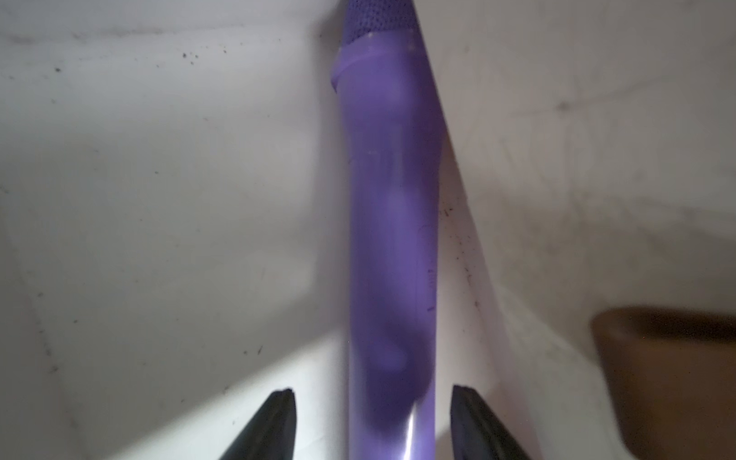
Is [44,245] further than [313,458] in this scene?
No

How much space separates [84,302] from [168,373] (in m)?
0.034

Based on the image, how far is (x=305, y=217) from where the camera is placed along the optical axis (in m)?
0.128

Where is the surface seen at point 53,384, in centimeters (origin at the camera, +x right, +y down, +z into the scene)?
(-9.6, 4.4, 9.4)

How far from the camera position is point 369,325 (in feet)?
0.346

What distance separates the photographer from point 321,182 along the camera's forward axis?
0.132 metres

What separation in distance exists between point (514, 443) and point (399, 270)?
2.04 inches

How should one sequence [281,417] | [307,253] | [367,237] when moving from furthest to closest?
[307,253]
[367,237]
[281,417]

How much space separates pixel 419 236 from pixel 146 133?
100mm

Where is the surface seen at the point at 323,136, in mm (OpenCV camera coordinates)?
(-19, -38, 132)

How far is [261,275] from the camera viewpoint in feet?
0.393

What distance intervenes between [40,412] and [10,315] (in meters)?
0.029

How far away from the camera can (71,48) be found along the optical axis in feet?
0.311

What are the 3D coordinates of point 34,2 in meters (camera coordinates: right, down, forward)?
(-0.086, -0.055, 0.079)

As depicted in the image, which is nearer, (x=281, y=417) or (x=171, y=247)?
(x=281, y=417)

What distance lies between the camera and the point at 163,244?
107mm

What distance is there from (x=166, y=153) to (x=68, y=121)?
0.027 meters

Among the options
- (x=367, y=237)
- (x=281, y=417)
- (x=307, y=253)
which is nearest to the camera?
(x=281, y=417)

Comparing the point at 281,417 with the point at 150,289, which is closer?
the point at 281,417

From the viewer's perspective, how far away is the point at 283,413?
8.7 cm

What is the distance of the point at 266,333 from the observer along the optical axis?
4.71 inches

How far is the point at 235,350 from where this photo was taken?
115mm

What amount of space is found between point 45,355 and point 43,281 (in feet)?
0.069
